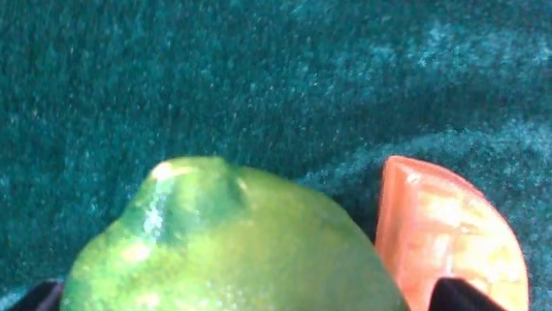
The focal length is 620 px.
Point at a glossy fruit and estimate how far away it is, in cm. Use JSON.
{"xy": [237, 297], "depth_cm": 8.8}
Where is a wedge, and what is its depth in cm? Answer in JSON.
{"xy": [449, 245], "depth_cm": 30.0}
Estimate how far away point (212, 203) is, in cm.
9.5
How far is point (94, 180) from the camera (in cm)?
29.5
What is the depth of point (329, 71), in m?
0.30
